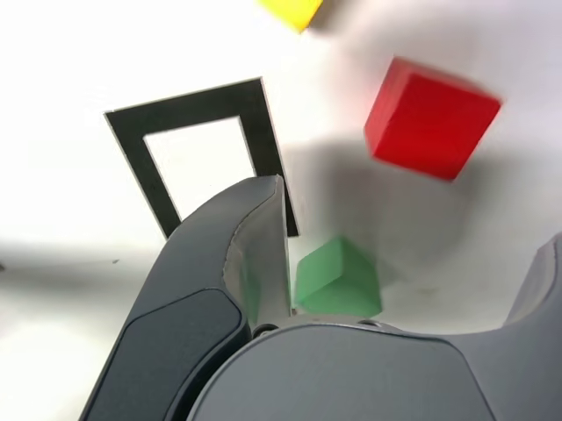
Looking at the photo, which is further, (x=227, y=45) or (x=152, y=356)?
(x=227, y=45)

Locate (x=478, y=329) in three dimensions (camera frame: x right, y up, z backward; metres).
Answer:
(0.158, -0.094, -0.268)

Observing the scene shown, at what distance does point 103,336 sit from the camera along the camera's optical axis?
332 millimetres

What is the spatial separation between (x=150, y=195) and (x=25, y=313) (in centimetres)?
21.3

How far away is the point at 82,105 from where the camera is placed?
0.660 feet

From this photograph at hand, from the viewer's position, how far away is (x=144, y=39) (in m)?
0.177

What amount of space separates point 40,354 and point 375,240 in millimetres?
373

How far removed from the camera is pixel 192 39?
17.4cm

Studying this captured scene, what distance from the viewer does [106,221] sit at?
249 millimetres

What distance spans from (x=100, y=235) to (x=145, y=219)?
0.044 m

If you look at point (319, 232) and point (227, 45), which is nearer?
point (227, 45)

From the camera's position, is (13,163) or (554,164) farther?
(13,163)

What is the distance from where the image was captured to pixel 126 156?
8.55 inches

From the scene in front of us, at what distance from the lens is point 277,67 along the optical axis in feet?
0.581

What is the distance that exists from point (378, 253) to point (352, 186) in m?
0.057

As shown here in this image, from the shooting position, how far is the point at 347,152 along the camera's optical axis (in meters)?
0.199

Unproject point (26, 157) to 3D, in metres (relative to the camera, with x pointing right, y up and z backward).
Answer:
(-0.167, 0.036, -0.226)

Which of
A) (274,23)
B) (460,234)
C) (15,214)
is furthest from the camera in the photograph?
(15,214)

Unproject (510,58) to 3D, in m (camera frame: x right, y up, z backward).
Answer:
(0.111, 0.073, -0.162)

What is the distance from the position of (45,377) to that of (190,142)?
1.211ft

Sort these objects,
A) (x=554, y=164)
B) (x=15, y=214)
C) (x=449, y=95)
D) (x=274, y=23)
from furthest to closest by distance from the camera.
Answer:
1. (x=15, y=214)
2. (x=554, y=164)
3. (x=274, y=23)
4. (x=449, y=95)

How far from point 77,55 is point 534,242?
0.970 feet

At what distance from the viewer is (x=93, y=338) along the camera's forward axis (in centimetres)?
33.6
